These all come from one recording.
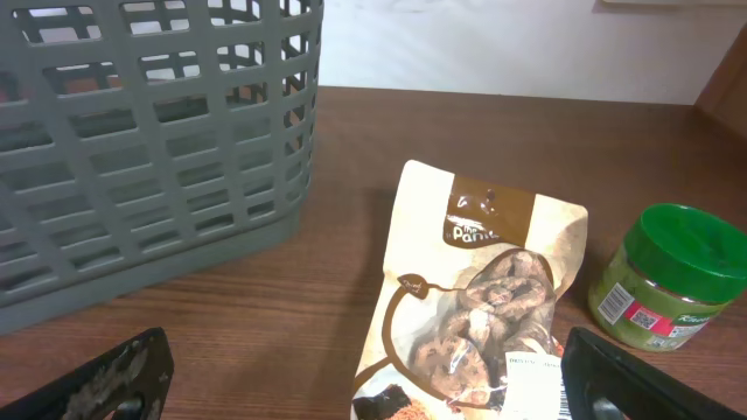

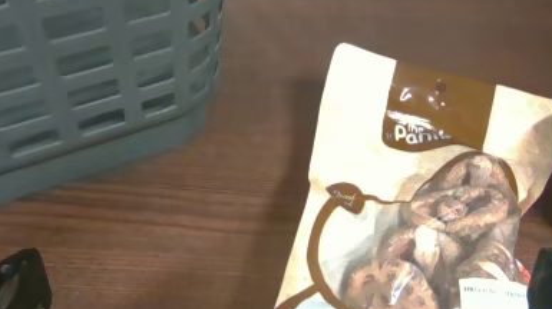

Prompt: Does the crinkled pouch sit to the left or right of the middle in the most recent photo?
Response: right

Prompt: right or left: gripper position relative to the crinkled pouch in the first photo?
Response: left

